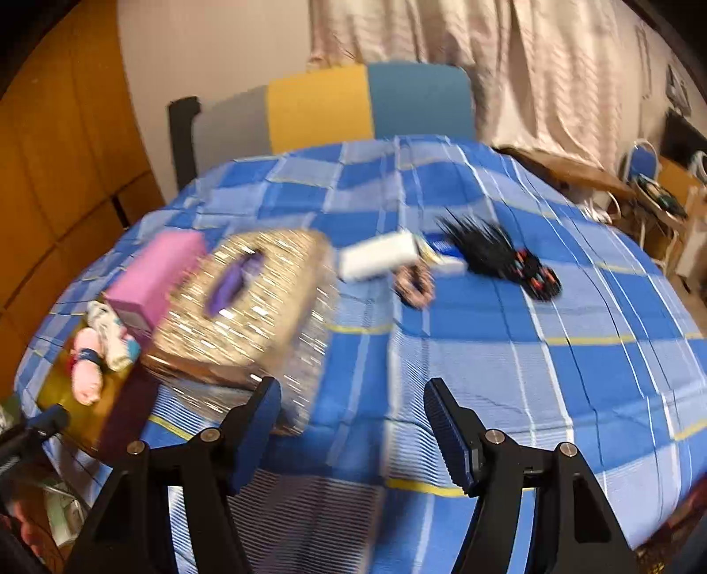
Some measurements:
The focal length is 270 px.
Question: Between the spot at pixel [350, 330] and the spot at pixel [480, 117], which is nearer the lens?
(a) the spot at pixel [480, 117]
(b) the spot at pixel [350, 330]
Answer: b

Question: Which of the spot at pixel [530, 283] and the spot at pixel [221, 461] is at the front, depth-wise?
(a) the spot at pixel [530, 283]
(b) the spot at pixel [221, 461]
Answer: b

Question: Verify: the spot at pixel [421, 237] has smaller depth from the camera than the spot at pixel [534, 139].
(a) No
(b) Yes
Answer: b

